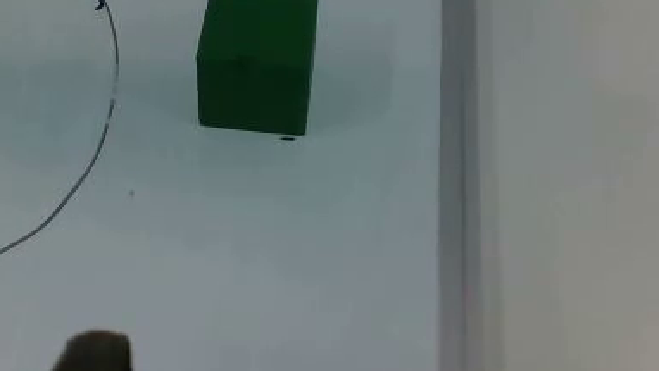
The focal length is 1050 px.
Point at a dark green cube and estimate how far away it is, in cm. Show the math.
Position in the image: (256, 49)
Opposite edges: (197, 52), (312, 62)
Size in pixels = sqrt((312 - 197)**2 + (62 - 52)**2) = 115 px
Physical size ~ 5.0 cm
Distance = focal length * physical size / size in pixels = 1050 * 5.0 / 115 = 45.7 cm
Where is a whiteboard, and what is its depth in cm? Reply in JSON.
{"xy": [275, 273], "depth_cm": 43.7}
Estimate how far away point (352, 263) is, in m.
0.438
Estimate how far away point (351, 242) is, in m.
0.444
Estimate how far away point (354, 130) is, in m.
0.485
